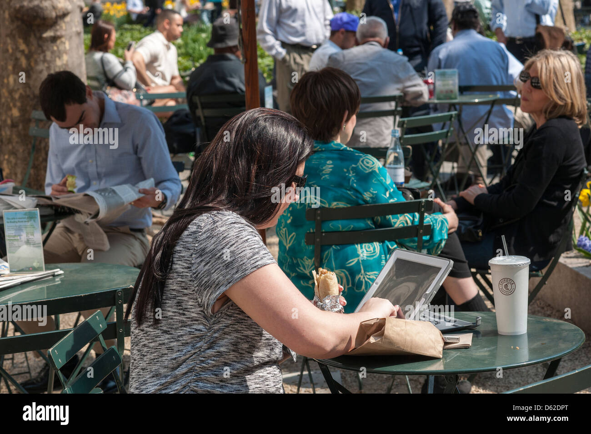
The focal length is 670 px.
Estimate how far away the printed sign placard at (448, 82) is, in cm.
595.3
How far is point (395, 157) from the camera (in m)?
4.086
